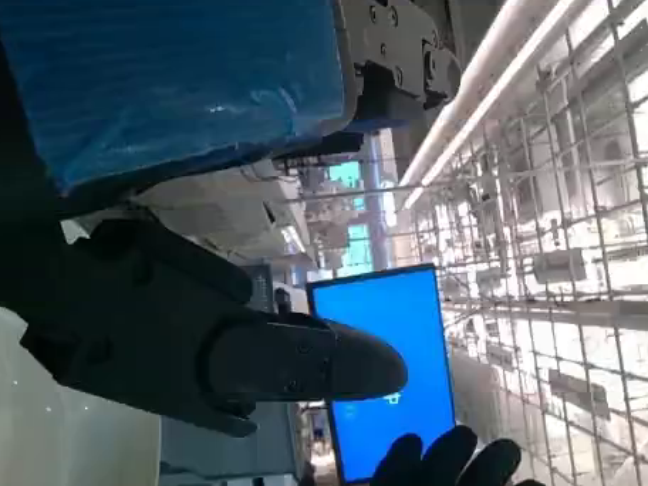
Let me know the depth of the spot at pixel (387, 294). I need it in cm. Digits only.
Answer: 165.4
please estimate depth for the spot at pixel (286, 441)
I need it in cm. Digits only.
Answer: 129.4
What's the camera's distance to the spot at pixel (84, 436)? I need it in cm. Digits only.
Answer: 41.9
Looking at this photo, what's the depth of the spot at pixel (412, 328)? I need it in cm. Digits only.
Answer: 165.7
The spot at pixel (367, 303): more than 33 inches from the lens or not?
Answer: yes
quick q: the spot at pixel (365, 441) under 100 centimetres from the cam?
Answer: no
